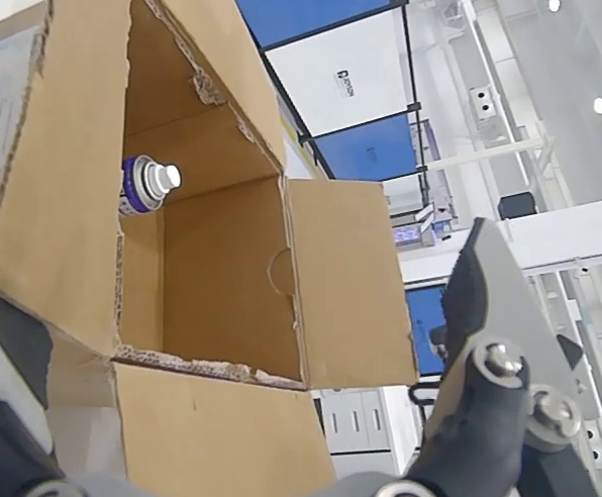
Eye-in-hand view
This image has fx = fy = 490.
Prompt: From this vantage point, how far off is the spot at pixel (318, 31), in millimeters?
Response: 3202 mm.

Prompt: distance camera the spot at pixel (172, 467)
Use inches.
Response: The spot at pixel (172, 467) sits about 8.2 in away.

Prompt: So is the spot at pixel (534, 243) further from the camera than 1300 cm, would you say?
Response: no

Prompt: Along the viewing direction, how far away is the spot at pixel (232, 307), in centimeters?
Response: About 53.0 cm.

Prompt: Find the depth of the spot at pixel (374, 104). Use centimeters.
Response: Estimated at 411.6 cm.

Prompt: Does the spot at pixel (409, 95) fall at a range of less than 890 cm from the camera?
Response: yes

